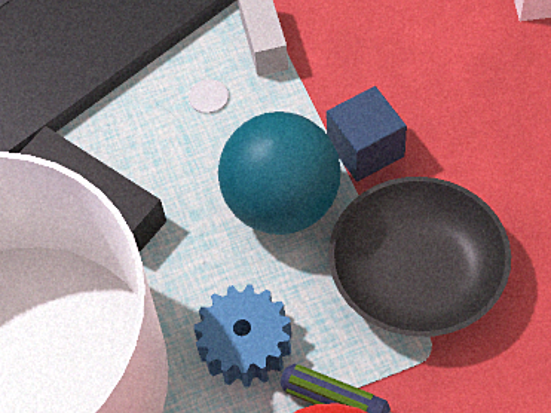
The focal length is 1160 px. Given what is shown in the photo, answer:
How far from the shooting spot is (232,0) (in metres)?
0.732

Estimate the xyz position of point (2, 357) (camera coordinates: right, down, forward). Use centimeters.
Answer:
(-14.7, 8.1, 61.9)

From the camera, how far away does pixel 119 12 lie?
0.723m

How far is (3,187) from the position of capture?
598mm

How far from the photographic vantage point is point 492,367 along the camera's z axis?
1.985ft

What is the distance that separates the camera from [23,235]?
64.0 cm

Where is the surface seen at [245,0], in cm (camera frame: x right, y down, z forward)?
(-1.8, -12.5, 70.6)

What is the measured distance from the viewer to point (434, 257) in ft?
2.078

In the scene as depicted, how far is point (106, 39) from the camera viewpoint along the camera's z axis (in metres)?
0.713

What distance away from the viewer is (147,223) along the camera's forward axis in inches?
25.21

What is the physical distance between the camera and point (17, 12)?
72.8 centimetres
